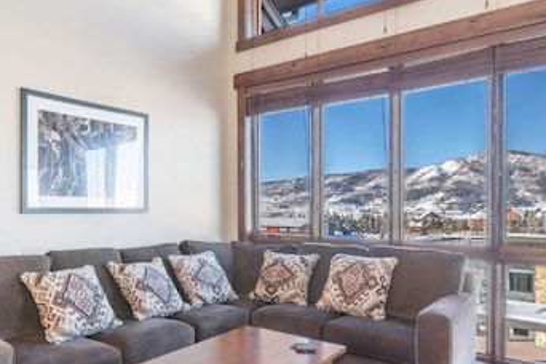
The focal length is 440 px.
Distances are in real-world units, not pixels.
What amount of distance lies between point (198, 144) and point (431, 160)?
6.70 feet

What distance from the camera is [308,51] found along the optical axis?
426 cm

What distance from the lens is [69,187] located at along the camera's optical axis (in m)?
3.01

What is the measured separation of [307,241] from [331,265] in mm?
837

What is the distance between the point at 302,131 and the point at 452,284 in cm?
196

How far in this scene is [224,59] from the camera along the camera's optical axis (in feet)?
15.5

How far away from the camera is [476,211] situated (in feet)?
11.6

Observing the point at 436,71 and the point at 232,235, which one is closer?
the point at 436,71

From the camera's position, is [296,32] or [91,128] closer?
[91,128]

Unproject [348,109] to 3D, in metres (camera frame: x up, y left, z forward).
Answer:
(0.63, -0.64, 4.16)

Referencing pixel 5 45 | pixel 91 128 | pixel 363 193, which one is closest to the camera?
pixel 5 45

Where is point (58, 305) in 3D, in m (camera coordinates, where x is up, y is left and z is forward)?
(-0.69, 1.19, 2.27)

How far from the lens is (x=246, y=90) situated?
463cm

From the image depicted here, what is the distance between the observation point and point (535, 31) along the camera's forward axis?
332cm

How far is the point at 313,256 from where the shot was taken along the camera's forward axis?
3.57 metres

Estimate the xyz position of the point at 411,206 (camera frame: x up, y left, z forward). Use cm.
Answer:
(-21, -107, 379)

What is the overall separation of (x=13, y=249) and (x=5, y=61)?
122 cm

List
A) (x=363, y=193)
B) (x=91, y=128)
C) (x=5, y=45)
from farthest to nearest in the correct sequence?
(x=363, y=193) > (x=91, y=128) > (x=5, y=45)

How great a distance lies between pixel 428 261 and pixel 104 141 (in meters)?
2.50

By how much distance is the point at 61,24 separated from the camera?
3.04 metres

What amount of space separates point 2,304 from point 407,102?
3299mm

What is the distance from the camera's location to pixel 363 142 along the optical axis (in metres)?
4.06

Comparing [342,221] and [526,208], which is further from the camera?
[342,221]
